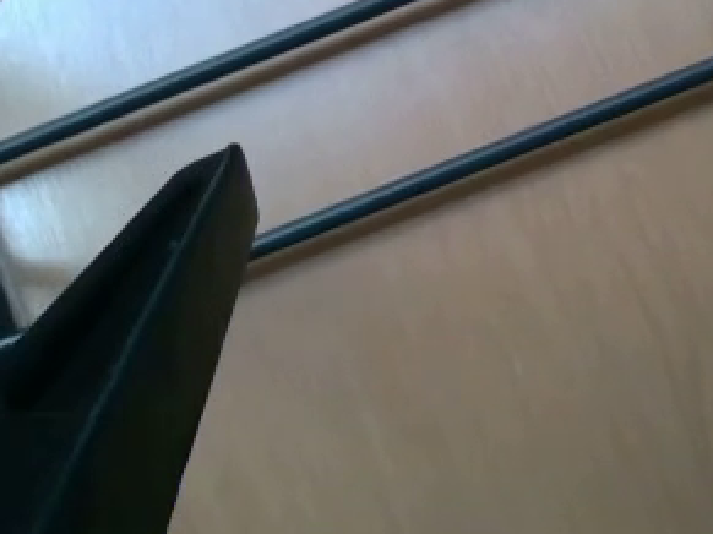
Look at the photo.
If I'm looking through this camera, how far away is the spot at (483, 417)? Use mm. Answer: 646 mm
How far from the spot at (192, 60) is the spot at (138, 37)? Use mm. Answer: 54 mm
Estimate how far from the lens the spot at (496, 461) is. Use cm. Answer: 64.2 cm
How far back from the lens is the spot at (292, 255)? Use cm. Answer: 68.9 cm
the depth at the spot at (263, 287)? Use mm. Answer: 692 mm
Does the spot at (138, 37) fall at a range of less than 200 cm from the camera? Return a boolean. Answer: true
